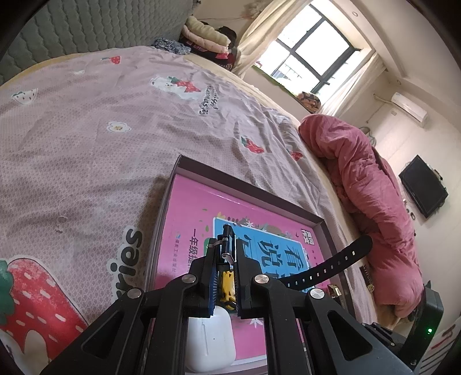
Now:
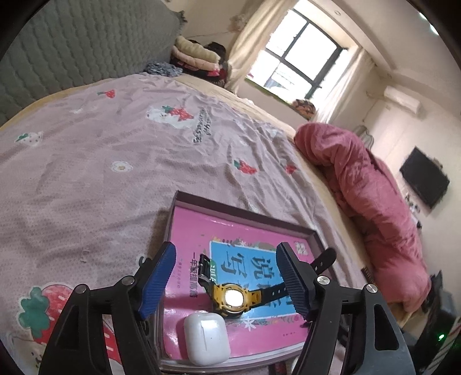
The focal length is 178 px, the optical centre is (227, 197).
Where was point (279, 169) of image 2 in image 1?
[285, 154]
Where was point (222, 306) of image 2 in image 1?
[229, 297]
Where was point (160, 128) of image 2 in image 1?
[165, 96]
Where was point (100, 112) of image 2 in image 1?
[102, 75]
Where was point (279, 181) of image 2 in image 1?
[285, 165]
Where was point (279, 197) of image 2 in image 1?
[285, 181]
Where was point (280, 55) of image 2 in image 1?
[291, 47]
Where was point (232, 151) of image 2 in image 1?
[239, 128]
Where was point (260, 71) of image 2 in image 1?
[269, 60]
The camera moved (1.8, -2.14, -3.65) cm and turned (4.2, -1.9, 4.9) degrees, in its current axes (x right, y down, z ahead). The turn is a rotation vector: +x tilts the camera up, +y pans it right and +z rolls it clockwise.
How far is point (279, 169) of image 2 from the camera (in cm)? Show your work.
Match in image 1: (285, 154)
Lens distortion: small
Without the rotation = (285, 154) rotated by (-4.2, 1.9, -4.9) degrees = (287, 162)
Parallax in x = 287 - 279 = 8 px, too small to triangulate
Estimated depth ≈ 58.9 cm
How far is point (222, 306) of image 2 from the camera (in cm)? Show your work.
Match in image 1: (229, 297)
Lens distortion: too large to triangulate
Estimated depth ≈ 16.7 cm
